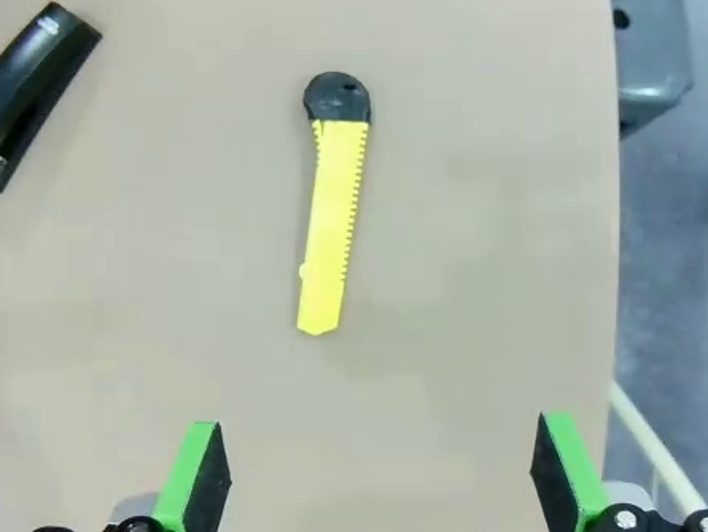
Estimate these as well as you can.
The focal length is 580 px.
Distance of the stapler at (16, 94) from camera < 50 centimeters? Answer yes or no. Yes.
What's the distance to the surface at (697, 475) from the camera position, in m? 1.261 meters.
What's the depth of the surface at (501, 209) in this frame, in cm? 32.8 centimeters.
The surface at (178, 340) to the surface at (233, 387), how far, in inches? 1.7 inches.
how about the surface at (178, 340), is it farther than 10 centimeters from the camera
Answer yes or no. Yes.
